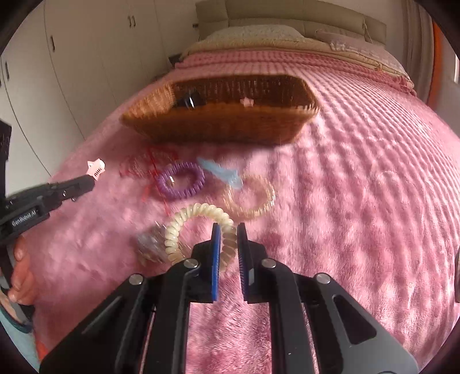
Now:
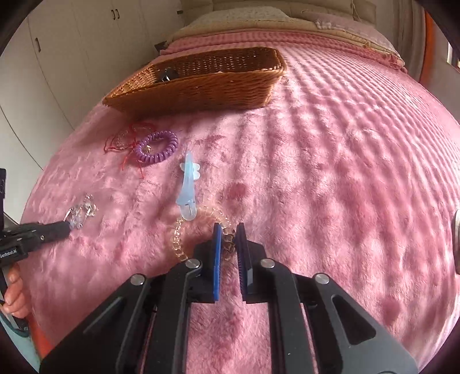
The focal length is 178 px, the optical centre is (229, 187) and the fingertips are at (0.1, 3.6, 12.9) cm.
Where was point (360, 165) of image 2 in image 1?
[382, 211]
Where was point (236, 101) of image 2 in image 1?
[266, 136]
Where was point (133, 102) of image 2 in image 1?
[154, 127]
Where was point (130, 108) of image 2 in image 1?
[150, 132]
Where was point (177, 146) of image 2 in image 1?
[204, 182]
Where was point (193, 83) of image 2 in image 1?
[221, 115]
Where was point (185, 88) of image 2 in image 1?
[212, 119]
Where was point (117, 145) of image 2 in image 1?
[134, 169]
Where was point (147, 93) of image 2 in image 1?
[170, 120]
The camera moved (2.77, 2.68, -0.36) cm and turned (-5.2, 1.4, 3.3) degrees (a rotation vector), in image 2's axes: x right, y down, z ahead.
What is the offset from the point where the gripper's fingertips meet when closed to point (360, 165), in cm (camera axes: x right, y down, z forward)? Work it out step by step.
Match in image 1: (382, 211)
Lens distortion: too large to triangulate
Depth by eye ≈ 14.7 cm
Right of the camera ≈ 13.7 cm
Down from the camera ≈ -2.2 cm
From the fingertips = (right, down, depth) − fingertips = (13.7, -2.2, 14.7) − (0.1, 3.6, 12.9) = (13.6, -5.8, 1.8) cm
Between the fingers? no
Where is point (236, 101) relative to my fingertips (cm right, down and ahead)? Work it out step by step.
Match in image 1: (266, 136)
Lens distortion: small
Without the rotation = (266, 136) rotated by (5.2, -1.4, -3.3) degrees = (259, 116)
Shift in x = 259 − 236 = 23 px
Pixels from centre = 259 − 229 = 30 px
Depth = (focal length × move right − pixels from centre × move ahead) / shift = (178 × 2.77 − 30 × (-0.36)) / 23 = (493.06 − (-10.8)) / 23 = 503.86 / 23 = 21.9 cm
Right of the camera ≈ 0.9 cm
Down from the camera ≈ -11.5 cm
From the fingertips = (right, down, depth) − fingertips = (0.9, -11.5, 21.9) − (0.1, 3.6, 12.9) = (0.8, -15.1, 9.0) cm
Between the fingers? no
